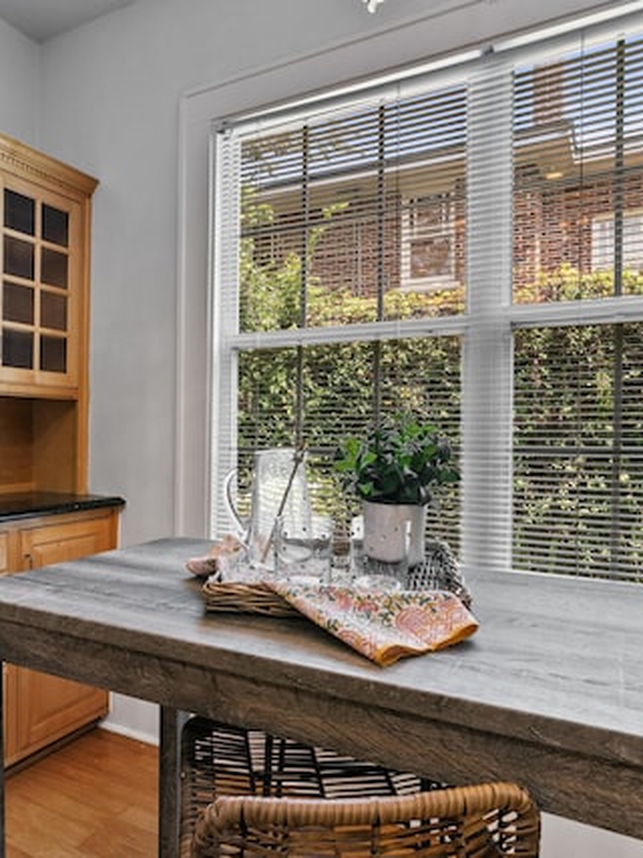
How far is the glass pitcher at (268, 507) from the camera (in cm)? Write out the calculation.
Edges: (266, 448), (266, 568)
Physical size ~ 23.2 cm
Size in the image = 568 - 448 = 120 px
Focal length ~ 640 px
Depth = focal length * physical size / size in the image = 640 * 23.2 / 120 = 123.7 cm
